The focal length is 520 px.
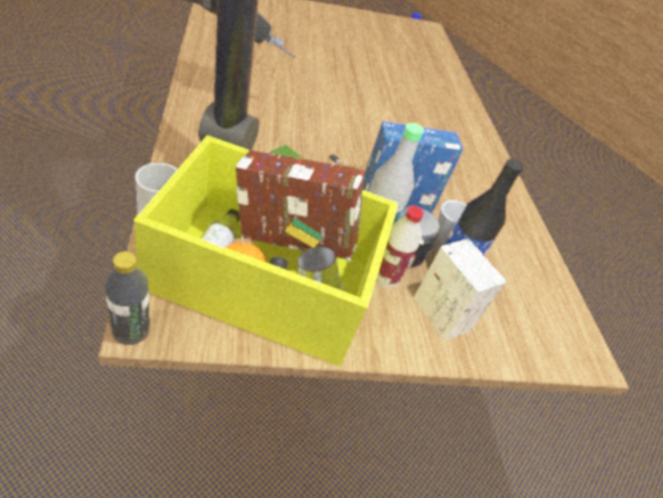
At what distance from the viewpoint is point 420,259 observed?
1.08 meters

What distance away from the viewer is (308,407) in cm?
175.8

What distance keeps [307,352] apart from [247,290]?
16.0 centimetres

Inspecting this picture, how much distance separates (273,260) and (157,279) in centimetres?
20.5

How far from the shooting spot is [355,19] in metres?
1.93

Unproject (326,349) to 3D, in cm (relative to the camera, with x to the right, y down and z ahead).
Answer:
(-0.9, 16.8, 87.4)

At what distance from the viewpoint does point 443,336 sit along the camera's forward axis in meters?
0.98

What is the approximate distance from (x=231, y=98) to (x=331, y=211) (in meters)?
0.29

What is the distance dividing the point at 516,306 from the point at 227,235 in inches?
23.60

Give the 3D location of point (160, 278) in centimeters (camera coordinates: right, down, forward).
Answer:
(-29.0, 5.0, 87.0)

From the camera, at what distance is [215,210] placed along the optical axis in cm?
107.9

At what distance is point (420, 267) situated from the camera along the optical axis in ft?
3.62

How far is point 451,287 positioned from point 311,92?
2.667 feet

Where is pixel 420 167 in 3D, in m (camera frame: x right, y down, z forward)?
(0.187, -0.170, 1.102)

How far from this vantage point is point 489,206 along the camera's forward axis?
3.042ft

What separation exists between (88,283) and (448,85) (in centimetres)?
145.0

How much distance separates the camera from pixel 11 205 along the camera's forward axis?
2.05 m

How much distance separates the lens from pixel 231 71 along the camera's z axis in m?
0.90
